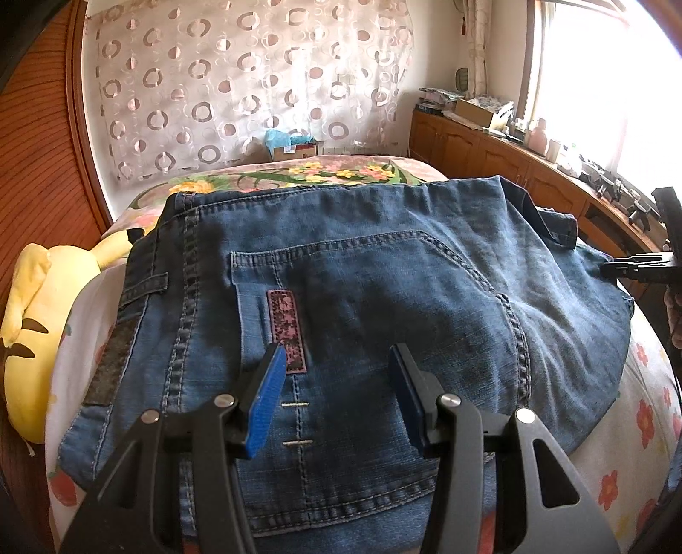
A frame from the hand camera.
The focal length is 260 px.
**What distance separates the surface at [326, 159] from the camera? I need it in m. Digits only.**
1.195

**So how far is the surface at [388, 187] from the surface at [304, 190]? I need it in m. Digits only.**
0.067

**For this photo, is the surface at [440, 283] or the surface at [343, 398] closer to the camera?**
surface at [343, 398]

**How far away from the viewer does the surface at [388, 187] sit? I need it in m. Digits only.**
0.200

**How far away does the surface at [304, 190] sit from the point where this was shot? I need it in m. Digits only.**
0.190

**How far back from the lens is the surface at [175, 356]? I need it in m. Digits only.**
0.121

